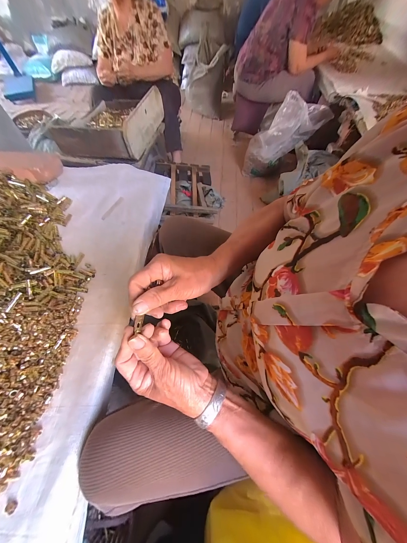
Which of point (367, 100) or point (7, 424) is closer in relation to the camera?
point (7, 424)

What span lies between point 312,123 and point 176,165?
103.9 centimetres

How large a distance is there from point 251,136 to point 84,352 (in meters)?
2.124

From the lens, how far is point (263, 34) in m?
1.257

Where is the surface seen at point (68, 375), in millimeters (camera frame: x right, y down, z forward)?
(-229, 178, 324)

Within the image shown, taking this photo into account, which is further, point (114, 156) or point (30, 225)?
point (114, 156)

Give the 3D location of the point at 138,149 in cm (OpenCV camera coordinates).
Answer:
(-30.8, -58.2, 90.4)

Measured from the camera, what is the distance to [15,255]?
42.2 cm

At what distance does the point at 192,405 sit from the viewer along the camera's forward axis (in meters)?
0.226

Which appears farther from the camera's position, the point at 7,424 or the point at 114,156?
the point at 114,156

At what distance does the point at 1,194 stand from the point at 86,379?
50.3cm

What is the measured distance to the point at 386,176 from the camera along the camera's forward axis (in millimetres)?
167

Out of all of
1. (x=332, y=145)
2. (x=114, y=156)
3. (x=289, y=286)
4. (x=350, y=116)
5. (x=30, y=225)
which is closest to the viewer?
(x=289, y=286)

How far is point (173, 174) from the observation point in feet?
3.346

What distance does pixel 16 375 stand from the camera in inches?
12.34

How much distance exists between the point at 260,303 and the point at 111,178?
1.934ft

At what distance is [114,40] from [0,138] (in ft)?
3.265

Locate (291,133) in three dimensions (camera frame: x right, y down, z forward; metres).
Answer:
(0.610, -0.952, 1.314)

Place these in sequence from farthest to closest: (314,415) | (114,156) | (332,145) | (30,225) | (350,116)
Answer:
(332,145) > (350,116) > (114,156) > (30,225) > (314,415)

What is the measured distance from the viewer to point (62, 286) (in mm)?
403

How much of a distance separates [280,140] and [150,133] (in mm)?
925

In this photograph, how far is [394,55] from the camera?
1435mm

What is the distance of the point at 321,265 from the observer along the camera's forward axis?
0.182m
